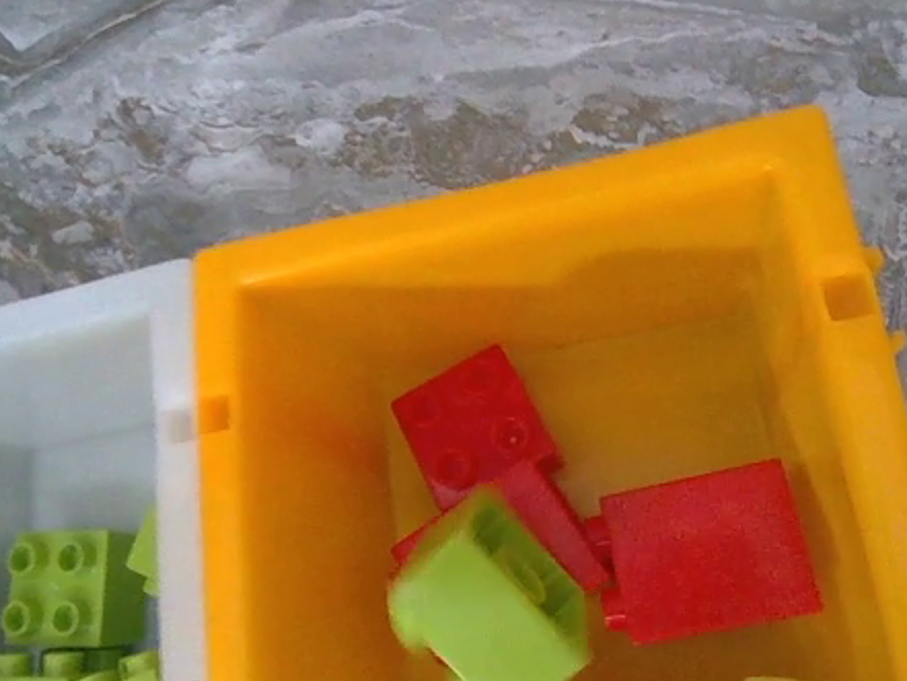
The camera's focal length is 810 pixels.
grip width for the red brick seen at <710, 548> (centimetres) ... 3.8
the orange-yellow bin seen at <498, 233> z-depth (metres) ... 0.147
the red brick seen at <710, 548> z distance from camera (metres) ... 0.165
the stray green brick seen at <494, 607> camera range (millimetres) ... 144
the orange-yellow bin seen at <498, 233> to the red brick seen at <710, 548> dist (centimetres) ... 7.7
